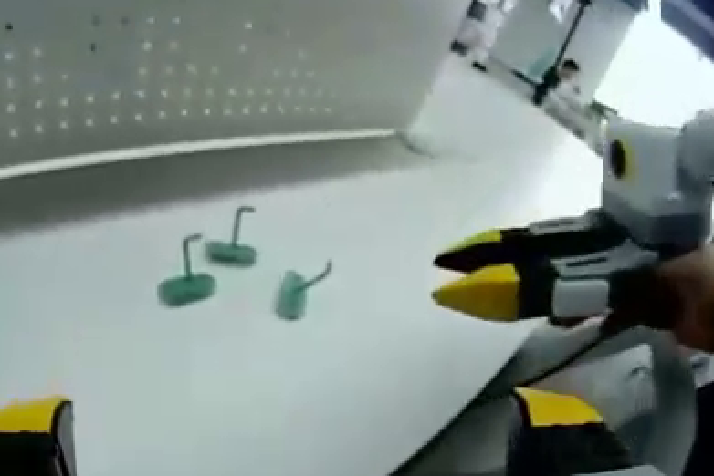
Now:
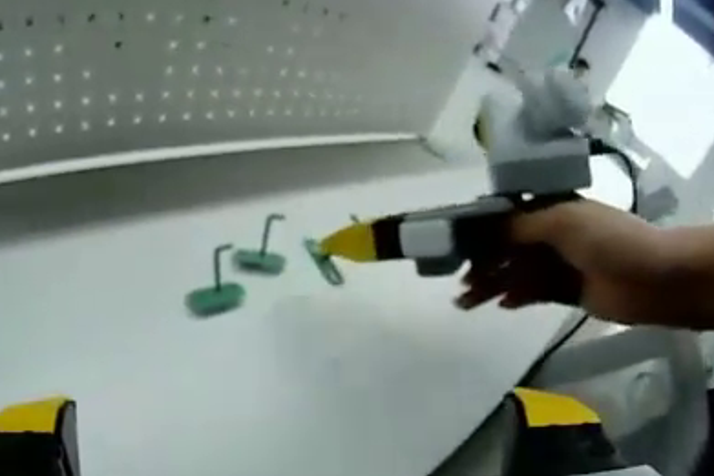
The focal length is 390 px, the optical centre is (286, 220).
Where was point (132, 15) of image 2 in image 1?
[106, 19]
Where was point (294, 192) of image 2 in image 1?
[270, 188]
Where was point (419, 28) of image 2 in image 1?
[393, 25]
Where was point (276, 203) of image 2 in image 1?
[250, 198]
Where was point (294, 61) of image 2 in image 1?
[268, 60]
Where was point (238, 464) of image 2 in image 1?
[208, 451]
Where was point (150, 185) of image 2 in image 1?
[128, 183]
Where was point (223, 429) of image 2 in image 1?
[194, 416]
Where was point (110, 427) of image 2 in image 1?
[84, 414]
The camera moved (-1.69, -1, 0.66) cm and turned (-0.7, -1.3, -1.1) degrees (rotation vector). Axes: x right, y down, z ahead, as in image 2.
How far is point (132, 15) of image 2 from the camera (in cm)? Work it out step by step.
Match in image 1: (106, 19)
Lens distortion: too large to triangulate
Estimated depth: about 27.0 cm
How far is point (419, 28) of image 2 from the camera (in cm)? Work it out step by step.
Match in image 1: (393, 25)
Lens distortion: too large to triangulate
Estimated depth: about 44.9 cm
